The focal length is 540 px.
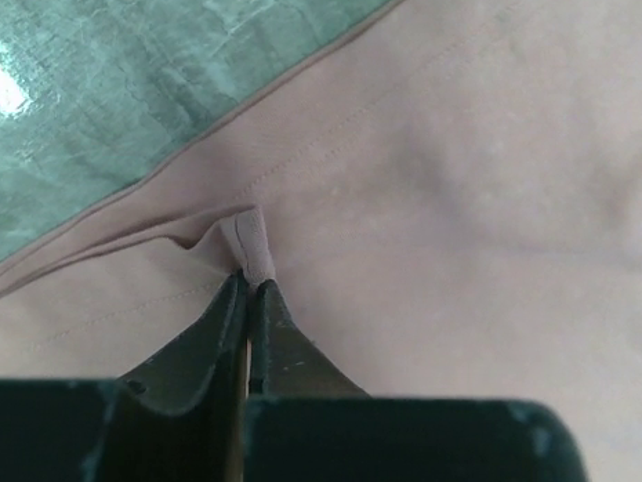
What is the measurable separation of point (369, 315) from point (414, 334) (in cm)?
2.3

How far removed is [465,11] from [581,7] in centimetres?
3.9

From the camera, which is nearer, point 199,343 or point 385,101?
point 199,343

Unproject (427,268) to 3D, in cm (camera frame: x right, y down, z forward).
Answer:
(3.8, 1.0, 19.7)

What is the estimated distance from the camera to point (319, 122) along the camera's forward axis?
0.528 feet

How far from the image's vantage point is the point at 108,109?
0.143 m

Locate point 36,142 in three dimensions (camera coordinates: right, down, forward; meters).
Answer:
(-0.078, -0.027, 0.141)

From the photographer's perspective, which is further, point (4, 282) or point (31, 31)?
point (4, 282)

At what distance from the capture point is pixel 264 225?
0.170m

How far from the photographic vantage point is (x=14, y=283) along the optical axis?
0.155m

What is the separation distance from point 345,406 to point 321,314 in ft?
0.523

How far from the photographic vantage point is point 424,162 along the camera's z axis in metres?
0.177

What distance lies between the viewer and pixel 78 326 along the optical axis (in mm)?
167

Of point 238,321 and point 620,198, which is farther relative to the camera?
point 620,198

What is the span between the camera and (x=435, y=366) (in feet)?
0.720

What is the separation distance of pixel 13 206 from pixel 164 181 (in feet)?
0.142

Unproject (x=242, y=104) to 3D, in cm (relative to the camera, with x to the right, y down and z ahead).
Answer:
(-2.3, -3.9, 15.3)

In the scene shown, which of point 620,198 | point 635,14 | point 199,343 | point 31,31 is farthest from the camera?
point 620,198

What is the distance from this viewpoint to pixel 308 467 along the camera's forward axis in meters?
0.031

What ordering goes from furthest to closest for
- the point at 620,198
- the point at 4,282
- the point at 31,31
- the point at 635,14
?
1. the point at 620,198
2. the point at 635,14
3. the point at 4,282
4. the point at 31,31

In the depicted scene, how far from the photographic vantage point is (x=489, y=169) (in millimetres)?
185

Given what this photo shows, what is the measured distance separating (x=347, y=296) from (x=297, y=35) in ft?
0.293

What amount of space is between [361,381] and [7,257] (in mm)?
133
